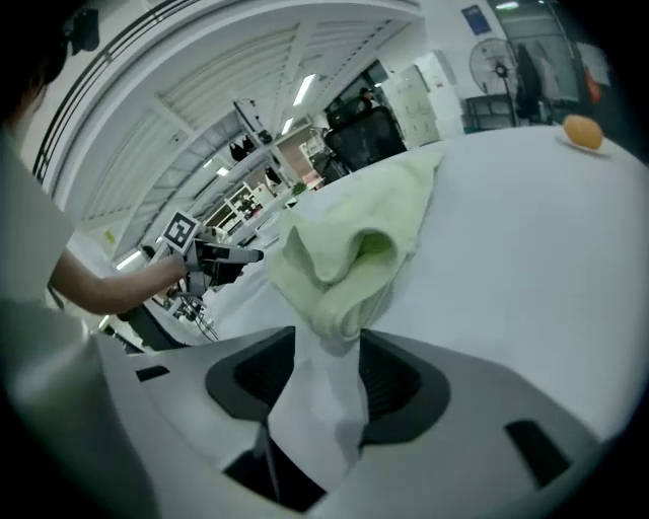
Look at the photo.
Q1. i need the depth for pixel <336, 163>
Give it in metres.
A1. 1.683m

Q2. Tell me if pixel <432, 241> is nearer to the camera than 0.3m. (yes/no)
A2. yes

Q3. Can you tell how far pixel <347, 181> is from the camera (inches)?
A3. 19.8in

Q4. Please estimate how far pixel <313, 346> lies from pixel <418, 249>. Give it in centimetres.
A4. 14.9cm

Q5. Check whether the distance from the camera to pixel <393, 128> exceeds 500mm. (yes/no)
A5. yes

